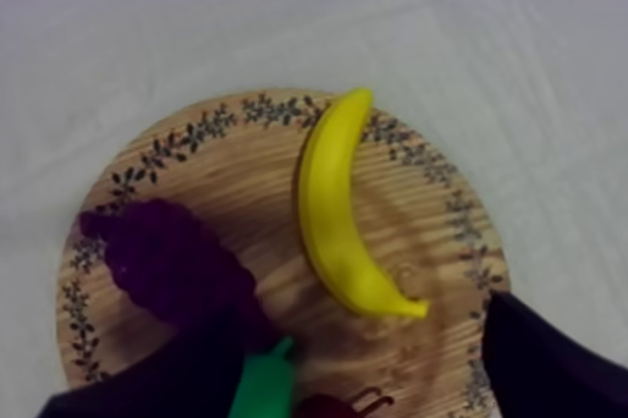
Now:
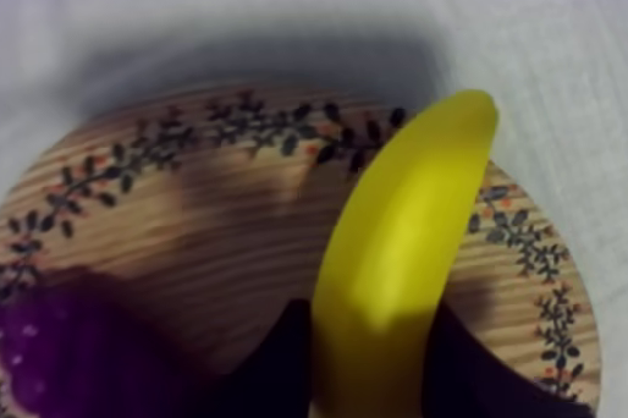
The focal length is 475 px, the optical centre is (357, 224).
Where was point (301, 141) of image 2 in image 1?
[292, 117]
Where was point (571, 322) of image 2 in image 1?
[469, 213]
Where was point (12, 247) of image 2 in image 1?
[112, 193]
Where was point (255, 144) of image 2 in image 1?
[268, 120]
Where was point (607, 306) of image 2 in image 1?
[501, 212]
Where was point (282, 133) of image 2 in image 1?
[282, 114]
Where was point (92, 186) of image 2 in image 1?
[172, 150]
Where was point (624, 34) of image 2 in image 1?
[486, 46]
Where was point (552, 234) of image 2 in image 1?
[443, 157]
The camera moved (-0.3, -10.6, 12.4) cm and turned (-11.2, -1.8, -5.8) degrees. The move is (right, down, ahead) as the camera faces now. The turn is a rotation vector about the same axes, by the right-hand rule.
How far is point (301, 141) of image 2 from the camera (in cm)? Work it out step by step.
In image 1: (292, 117)
Lens distortion: small
With the camera's turn undone = (292, 117) rotated by (11.2, 1.8, 5.8) degrees = (320, 8)
Parallax in y = 8 - 141 = -133 px
Pixels from centre = 8 - 224 = -216 px
Depth = (focal length * move down - pixels from centre * move ahead) / parallax = (475 * (-10.6) - (-216) * 12.4) / (-133) = (-5035 - (-2678.4)) / (-133) = -2356.6 / (-133) = 17.7 cm
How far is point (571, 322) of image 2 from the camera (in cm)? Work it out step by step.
In image 1: (469, 213)
Lens distortion: too large to triangulate
Estimated depth ≈ 19.3 cm
